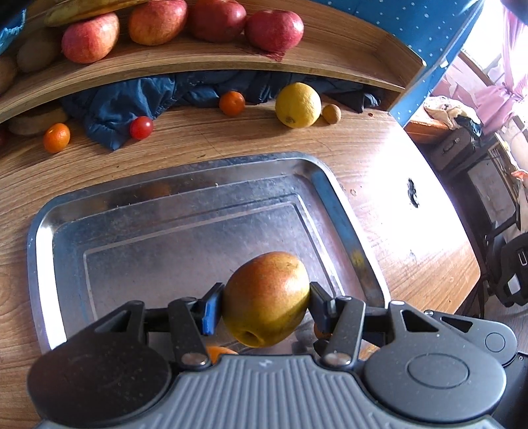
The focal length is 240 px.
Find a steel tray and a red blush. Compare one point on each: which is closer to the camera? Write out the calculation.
Steel tray: pixel (343, 224), depth ≈ 24.2 cm
Red blush: pixel (266, 298), depth ≈ 11.2 cm
Comparison: 11.2 < 24.2
Closer: red blush
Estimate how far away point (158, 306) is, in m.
0.167
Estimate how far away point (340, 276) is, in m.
0.225
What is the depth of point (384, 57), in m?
0.368
